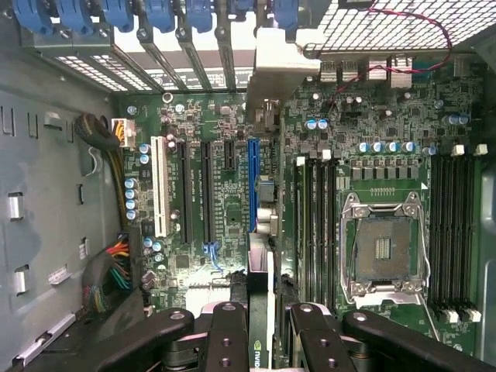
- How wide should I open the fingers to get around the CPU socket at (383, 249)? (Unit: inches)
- Looks like 3.1 in.
